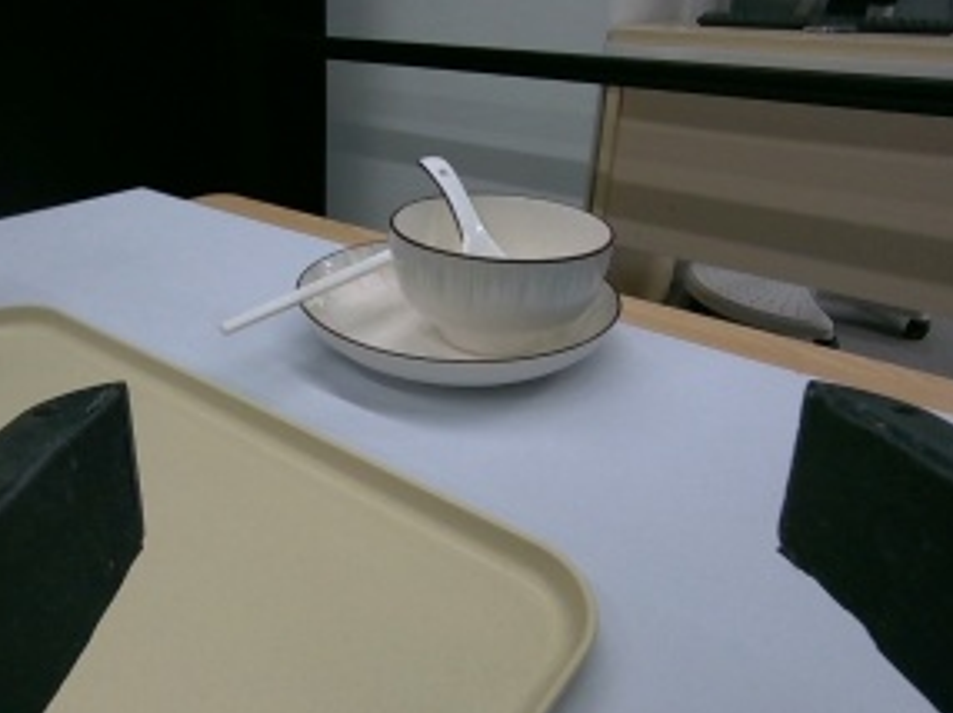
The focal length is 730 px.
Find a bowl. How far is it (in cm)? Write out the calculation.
Location: (494, 301)
Edge pixels: (398, 274), (604, 274)
Apparent size = 604 - 398 = 206 px
Physical size ~ 10.0 cm
Distance from the camera = focal length * physical size / apparent size = 730 * 10.0 / 206 = 35.4 cm
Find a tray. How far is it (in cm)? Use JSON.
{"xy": [344, 624], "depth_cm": 22.8}
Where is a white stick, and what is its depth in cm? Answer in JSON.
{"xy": [371, 261], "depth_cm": 43.4}
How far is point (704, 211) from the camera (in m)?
1.363
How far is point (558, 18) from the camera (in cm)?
146.0
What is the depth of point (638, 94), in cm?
134.6
